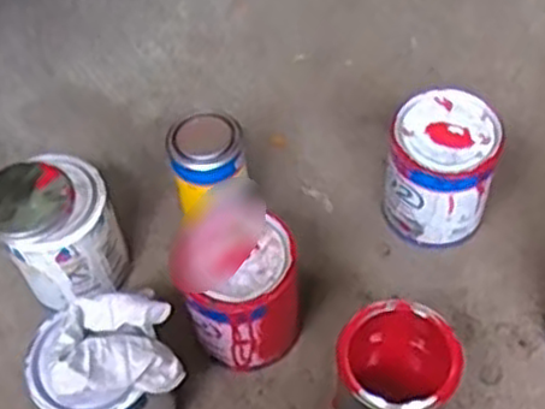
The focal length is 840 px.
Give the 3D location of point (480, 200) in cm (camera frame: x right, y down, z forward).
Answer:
(20.3, -0.4, 82.0)

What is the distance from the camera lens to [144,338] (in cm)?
67.5

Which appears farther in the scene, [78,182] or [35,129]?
[35,129]

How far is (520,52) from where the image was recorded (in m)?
1.04

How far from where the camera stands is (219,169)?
0.80m

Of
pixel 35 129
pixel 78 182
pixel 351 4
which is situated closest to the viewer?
pixel 78 182

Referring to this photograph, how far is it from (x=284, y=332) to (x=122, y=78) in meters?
0.41

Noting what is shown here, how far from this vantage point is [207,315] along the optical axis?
0.72 meters

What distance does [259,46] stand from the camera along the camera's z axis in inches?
41.76

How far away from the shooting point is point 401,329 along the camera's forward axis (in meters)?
0.71

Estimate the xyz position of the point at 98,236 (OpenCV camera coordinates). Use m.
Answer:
(-0.160, 0.029, 0.774)

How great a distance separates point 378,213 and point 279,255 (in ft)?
0.68

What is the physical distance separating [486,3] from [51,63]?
1.840 ft

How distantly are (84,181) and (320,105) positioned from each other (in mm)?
336

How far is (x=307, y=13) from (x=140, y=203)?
1.145 ft

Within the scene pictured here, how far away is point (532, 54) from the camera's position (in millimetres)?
1033

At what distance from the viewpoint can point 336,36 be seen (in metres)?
1.06

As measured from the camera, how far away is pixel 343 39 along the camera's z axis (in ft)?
3.46

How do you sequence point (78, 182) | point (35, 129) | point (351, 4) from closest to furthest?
point (78, 182) → point (35, 129) → point (351, 4)

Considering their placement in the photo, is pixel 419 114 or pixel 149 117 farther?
pixel 149 117

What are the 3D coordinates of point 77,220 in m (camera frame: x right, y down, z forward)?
(-0.175, 0.015, 0.759)

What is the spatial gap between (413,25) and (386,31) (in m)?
0.04

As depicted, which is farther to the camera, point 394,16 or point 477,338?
point 394,16
